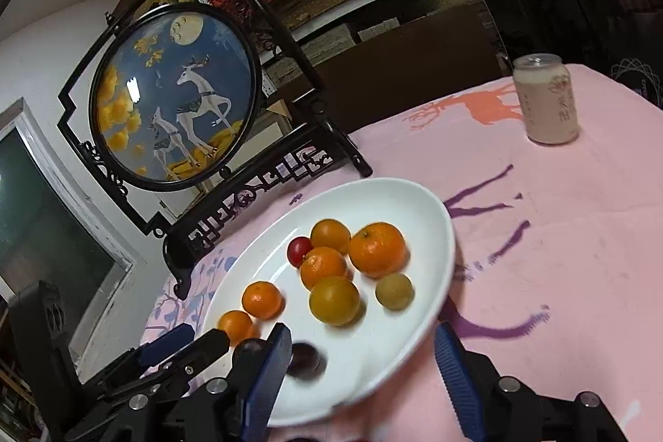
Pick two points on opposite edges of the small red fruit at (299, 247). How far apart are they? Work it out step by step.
Physical size: about 3.0 cm
Opposite edges: (289, 262), (306, 237)
Size in the image = sqrt((306 - 289)^2 + (262 - 237)^2) = 30 px
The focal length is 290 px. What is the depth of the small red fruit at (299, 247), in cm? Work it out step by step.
Distance = focal length * physical size / size in the image = 290 * 3.0 / 30 = 29.0 cm
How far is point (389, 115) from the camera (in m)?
1.03
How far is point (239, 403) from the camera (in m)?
0.07
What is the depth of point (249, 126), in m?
0.39
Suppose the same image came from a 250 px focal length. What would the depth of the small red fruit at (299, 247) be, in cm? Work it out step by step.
Distance = focal length * physical size / size in the image = 250 * 3.0 / 30 = 25.0 cm
